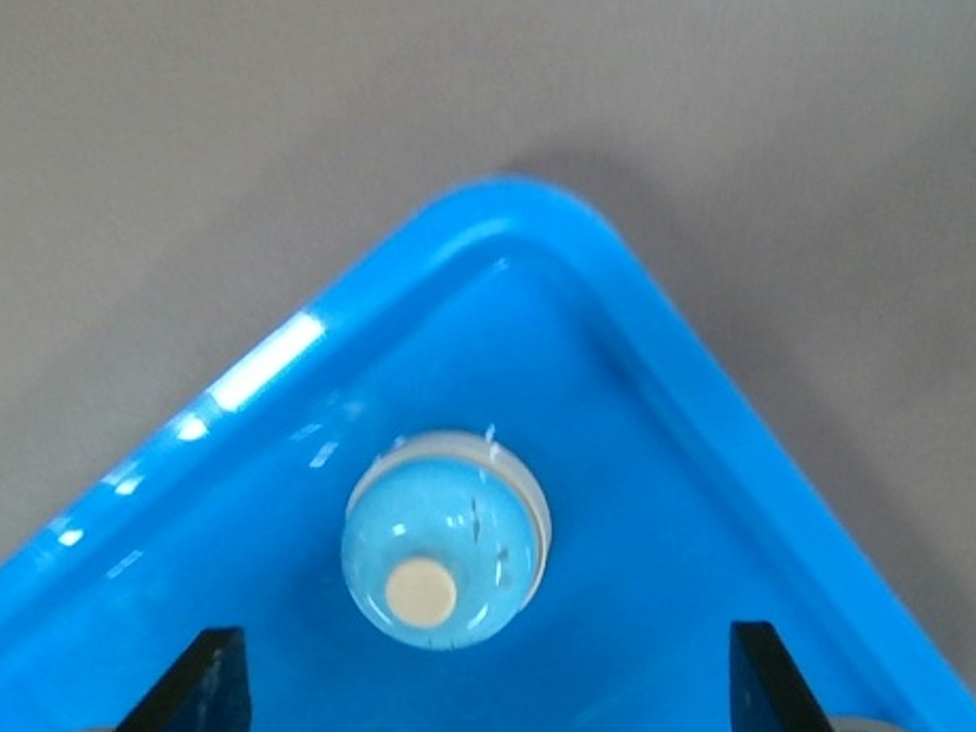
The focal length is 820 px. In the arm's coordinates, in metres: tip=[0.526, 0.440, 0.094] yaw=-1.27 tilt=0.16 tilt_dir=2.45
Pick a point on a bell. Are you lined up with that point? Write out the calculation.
Bell: pixel (446, 550)
Where the gripper would land: (545, 468)
Error right in the image: about -0.023 m
Error up in the image: about -0.011 m
Image right, in the arm's axes = (cos(yaw), sin(yaw)) = (cos(-1.27), sin(-1.27)) = (0.296, -0.955)
Image up, in the arm's axes = (-sin(yaw), cos(yaw)) = (0.955, 0.296)
Move = error right * image right + error up * image up = -0.023 * (0.296, -0.955) + (-0.011) * (0.955, 0.296) = (-0.017, 0.019) m
Goal = tip + move = (0.526, 0.440) + (-0.017, 0.019) = (0.509, 0.459) m
Distance to move = sqrt((-0.017)^2 + 0.019^2) = 0.025 m
Lined up (within 0.02 m)? 0.025 >= 0.02, so no
